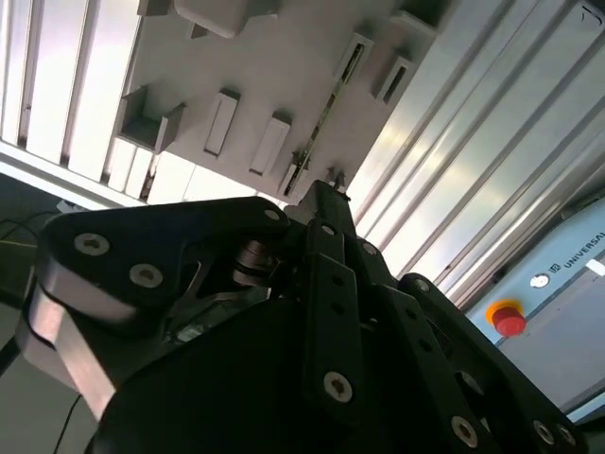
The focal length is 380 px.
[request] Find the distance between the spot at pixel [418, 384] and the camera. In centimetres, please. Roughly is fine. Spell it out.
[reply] seven centimetres
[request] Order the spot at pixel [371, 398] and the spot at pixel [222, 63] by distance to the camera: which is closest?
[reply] the spot at pixel [371, 398]
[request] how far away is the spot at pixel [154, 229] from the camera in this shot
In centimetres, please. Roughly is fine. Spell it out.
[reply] nine centimetres
